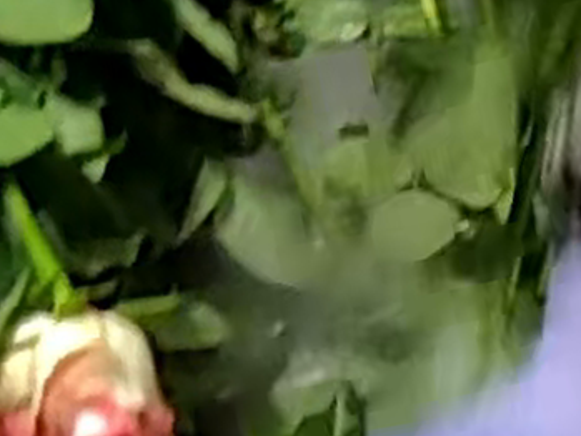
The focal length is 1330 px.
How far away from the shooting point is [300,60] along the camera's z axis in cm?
80.9

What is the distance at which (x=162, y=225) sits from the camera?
65.6 cm

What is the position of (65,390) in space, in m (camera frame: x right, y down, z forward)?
(-0.072, 0.056, 0.442)

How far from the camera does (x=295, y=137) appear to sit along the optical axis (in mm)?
760

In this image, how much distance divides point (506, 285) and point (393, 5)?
431 mm

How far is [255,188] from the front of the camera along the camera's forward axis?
2.153 ft

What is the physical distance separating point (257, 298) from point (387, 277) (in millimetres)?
63

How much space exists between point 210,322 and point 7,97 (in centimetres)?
12.7

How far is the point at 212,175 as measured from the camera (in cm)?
66.4

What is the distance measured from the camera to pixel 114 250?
56.0cm

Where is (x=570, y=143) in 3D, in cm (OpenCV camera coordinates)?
(7.9, -2.1, 37.1)

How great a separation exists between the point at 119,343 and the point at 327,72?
0.366 metres

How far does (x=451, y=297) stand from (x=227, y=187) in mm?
249

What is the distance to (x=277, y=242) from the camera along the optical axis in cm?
64.9

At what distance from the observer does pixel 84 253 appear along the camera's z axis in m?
0.564

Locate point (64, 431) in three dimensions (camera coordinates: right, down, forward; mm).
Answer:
(-75, 72, 458)

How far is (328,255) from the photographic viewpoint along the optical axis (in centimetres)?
64.8
